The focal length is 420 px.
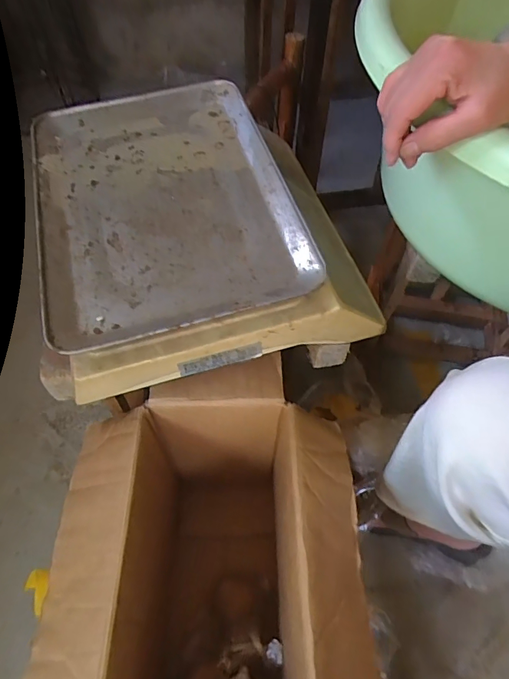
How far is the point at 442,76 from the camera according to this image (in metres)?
0.281

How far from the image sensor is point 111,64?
5.206 ft

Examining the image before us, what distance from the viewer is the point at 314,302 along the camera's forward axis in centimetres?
38.8

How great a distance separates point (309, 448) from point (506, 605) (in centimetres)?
46.7

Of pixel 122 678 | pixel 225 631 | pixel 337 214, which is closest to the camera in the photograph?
pixel 122 678

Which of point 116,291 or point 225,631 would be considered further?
point 225,631

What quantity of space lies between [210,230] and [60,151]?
208 millimetres

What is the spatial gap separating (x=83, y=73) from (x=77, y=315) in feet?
4.578

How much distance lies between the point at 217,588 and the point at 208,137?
617mm

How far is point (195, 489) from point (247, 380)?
0.283 meters

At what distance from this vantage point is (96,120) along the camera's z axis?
488 mm

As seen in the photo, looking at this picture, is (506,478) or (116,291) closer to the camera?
(506,478)

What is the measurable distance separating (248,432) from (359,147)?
50.61 inches

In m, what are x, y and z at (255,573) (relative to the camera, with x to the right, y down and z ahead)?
(0.002, 0.365, 0.655)

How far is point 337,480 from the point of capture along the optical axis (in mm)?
454

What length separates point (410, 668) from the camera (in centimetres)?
59.6

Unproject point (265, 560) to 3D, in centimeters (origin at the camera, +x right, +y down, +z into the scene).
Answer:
(1.8, 35.3, 67.0)

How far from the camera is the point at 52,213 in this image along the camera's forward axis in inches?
16.11

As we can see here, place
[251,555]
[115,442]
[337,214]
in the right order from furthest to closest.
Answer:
[337,214] > [251,555] > [115,442]

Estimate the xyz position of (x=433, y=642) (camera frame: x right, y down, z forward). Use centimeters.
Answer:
(26.4, 44.6, 61.8)

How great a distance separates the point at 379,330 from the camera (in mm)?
441

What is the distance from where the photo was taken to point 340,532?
0.425m

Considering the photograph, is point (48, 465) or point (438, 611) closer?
point (438, 611)
